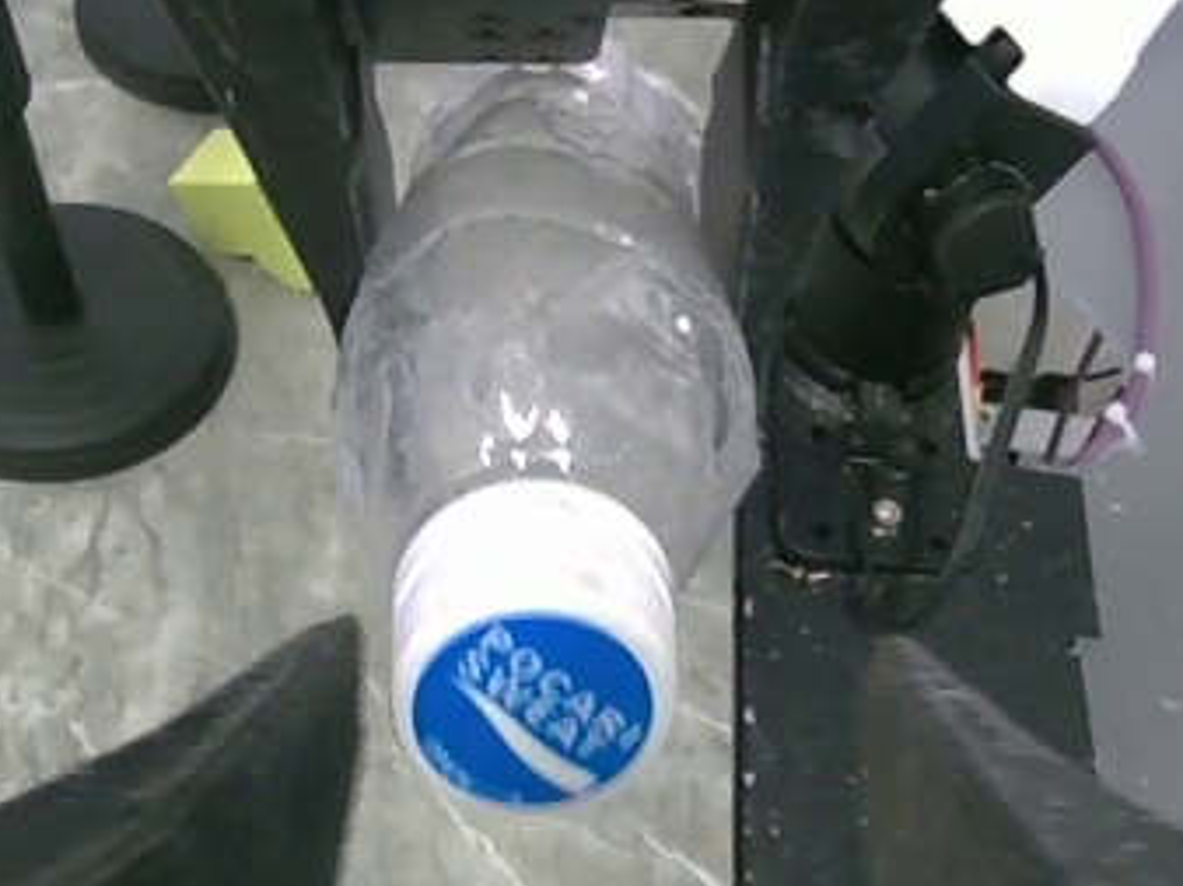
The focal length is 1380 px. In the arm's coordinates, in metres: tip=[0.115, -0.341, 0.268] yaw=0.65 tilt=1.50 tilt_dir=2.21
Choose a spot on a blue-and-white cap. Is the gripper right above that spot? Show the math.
Blue-and-white cap: at (533, 695)
Going straight down, the gripper lands at: (613, 665)
Error right in the picture ~ -0.009 m
Error up in the picture ~ -0.010 m
Picture right, in the arm's axes = (cos(yaw), sin(yaw)) = (cos(0.65), sin(0.65)) = (0.796, 0.605)
Picture up, in the arm's axes = (-sin(yaw), cos(yaw)) = (-0.605, 0.796)
Move = error right * picture right + error up * picture up = -0.009 * (0.796, 0.605) + (-0.010) * (-0.605, 0.796) = (-0.001, -0.013) m
Target = tip + move = (0.115, -0.341) + (-0.001, -0.013) = (0.114, -0.354) m
Distance to move = sqrt((-0.001)**2 + (-0.013)**2) = 0.013 m
Lined up (within 0.02 m)? 0.013 < 0.02, so yes
